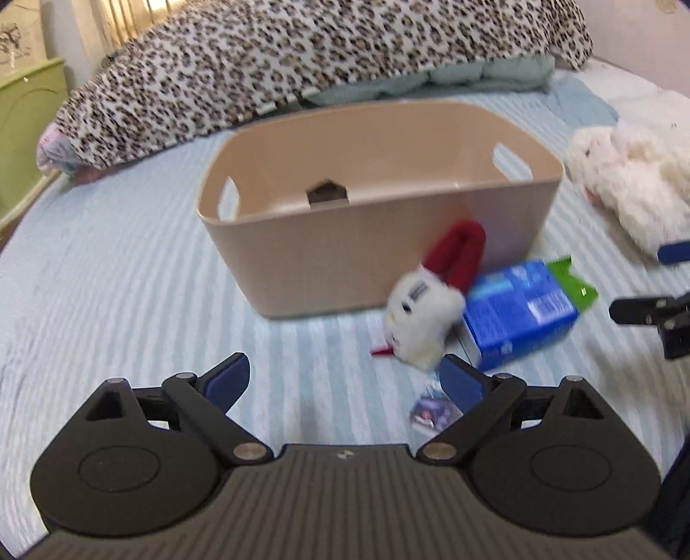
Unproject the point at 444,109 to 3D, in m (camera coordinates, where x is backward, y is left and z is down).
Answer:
(-0.333, -0.116, -0.204)

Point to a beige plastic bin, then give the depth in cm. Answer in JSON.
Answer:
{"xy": [380, 241], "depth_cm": 21.4}

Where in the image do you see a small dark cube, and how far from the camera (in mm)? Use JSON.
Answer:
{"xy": [327, 193], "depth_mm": 334}

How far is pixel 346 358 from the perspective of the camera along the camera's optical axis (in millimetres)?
249

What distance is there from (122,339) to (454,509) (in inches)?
13.86

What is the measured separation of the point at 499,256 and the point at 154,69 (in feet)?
2.574

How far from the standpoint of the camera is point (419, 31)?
0.515 m

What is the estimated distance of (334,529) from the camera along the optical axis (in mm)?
40

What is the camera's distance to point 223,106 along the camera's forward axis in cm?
58.2

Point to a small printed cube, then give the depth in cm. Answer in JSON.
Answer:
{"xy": [431, 412], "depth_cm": 18.6}

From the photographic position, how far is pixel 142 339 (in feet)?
0.914

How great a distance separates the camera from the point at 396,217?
19.8 cm

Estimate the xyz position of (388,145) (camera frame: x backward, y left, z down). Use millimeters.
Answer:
(-360, -50, -162)

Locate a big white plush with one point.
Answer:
[625,177]

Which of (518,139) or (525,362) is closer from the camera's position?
(525,362)

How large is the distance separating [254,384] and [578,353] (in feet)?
0.883

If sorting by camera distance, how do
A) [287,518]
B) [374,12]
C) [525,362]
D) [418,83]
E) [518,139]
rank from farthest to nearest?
[418,83] → [374,12] → [518,139] → [525,362] → [287,518]

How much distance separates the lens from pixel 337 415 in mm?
217

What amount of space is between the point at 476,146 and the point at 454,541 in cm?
39.2

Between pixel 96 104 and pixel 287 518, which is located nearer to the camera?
pixel 287 518

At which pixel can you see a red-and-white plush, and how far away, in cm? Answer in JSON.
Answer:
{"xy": [431, 302], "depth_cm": 20.4}

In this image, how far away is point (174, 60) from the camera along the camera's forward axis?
1.707 feet

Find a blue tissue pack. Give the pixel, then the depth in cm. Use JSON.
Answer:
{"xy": [520, 312], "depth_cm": 21.2}
